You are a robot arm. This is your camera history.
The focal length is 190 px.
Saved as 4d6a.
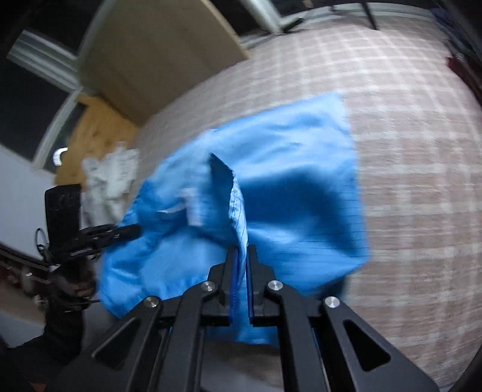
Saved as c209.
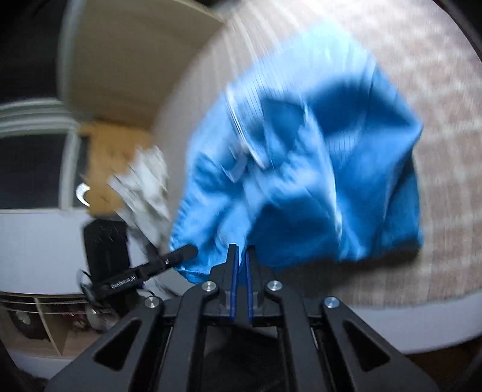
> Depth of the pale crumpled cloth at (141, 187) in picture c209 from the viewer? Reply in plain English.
Its depth is about 47.6 centimetres.
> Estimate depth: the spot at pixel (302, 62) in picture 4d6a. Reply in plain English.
24.9 centimetres, roughly.
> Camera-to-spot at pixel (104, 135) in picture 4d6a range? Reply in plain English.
It's roughly 53.1 centimetres from the lens.
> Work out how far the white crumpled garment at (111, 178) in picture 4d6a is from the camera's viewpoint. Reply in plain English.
The camera is 43.0 centimetres from the white crumpled garment at (111, 178) in picture 4d6a.
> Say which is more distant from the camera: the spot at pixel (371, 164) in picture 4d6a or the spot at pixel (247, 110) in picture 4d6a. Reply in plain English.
The spot at pixel (247, 110) in picture 4d6a lies farther out.
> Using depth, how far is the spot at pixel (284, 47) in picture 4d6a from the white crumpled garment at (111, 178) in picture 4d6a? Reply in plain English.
I get 55.1 centimetres.
